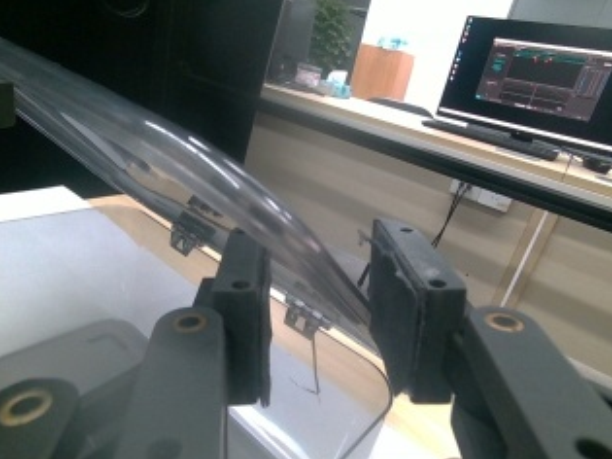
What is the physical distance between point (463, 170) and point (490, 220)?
0.388m

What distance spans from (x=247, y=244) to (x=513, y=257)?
1335 millimetres

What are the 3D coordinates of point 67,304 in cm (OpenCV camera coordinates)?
(-17.5, 5.5, 29.7)

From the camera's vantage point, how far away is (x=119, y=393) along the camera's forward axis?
0.059 meters

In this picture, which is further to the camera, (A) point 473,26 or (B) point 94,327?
(A) point 473,26

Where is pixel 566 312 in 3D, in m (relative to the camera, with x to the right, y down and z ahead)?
(0.742, 0.236, 1.240)

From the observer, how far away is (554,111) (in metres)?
1.433

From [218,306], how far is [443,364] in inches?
1.65

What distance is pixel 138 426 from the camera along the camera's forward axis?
0.049 meters

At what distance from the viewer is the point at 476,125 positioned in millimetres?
1591

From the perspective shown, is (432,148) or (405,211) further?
(405,211)

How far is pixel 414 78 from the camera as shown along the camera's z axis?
4022 millimetres

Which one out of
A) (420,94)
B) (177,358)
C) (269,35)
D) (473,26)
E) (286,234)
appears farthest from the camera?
(420,94)

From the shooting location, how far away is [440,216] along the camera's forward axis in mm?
1355

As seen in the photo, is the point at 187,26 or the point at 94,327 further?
the point at 187,26

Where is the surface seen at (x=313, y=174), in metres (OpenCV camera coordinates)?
(0.027, -0.210, 1.607)

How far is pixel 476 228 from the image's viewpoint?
1.302 m

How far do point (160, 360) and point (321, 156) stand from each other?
153.9 centimetres

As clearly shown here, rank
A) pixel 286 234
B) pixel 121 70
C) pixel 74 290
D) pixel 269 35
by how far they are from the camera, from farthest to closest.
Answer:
pixel 121 70 > pixel 269 35 > pixel 74 290 > pixel 286 234

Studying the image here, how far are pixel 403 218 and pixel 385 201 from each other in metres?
0.085

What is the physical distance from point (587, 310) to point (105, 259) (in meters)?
1.309

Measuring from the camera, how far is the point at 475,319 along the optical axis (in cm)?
7.1

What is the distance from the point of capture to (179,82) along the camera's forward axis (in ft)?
4.593
